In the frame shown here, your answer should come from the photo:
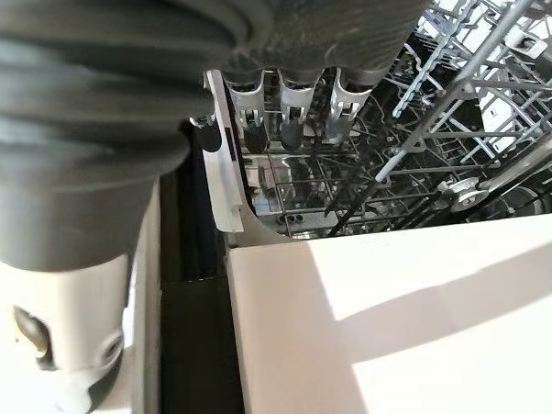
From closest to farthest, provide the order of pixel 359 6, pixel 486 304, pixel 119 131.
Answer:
pixel 119 131, pixel 359 6, pixel 486 304

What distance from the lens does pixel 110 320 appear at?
0.213 ft

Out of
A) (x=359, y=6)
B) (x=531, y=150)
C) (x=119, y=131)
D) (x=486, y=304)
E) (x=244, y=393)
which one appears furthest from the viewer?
(x=531, y=150)

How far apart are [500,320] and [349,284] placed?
74 mm

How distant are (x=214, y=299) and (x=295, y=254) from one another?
0.163 feet

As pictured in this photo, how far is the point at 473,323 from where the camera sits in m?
0.136

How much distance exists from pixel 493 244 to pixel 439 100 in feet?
0.273

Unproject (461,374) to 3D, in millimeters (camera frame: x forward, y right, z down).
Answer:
(121, 76, 69)

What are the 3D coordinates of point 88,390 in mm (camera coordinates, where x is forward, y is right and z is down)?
(71, -49, 48)

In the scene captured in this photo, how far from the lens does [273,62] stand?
8.2 centimetres

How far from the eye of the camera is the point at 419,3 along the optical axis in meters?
0.075

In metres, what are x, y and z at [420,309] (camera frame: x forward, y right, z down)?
(0.133, 0.065, 0.046)

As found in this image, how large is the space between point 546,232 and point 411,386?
13.8 centimetres

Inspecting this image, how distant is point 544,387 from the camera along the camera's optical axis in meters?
0.127

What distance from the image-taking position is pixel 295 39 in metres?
0.074

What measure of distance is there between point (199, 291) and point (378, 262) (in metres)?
0.090

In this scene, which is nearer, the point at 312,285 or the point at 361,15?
the point at 361,15

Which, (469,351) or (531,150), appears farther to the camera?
(531,150)

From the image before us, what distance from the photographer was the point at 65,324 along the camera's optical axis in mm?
58

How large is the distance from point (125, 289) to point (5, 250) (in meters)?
0.025

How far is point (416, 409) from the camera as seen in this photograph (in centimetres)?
11.0

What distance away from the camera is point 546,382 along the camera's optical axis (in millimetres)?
128
